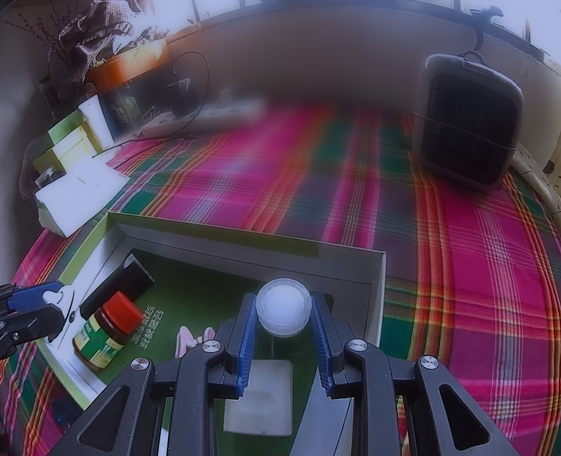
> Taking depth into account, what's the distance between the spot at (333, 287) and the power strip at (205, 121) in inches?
14 inches
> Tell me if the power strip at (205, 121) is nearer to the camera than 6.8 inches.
no
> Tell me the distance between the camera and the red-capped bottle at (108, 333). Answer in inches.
5 inches
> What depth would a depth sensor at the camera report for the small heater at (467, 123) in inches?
6 inches
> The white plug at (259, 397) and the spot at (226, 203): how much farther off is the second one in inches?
5 inches
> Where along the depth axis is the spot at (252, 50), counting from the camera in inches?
16 inches
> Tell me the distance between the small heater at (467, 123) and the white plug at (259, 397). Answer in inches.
11 inches
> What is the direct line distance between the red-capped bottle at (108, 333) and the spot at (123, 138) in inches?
22 inches
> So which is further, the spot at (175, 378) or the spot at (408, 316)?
the spot at (408, 316)
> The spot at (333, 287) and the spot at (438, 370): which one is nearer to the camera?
the spot at (438, 370)
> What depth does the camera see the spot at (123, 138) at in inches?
19 inches
